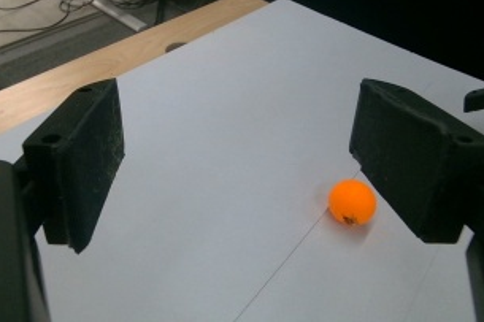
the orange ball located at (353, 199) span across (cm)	4
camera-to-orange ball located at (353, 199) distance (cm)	29
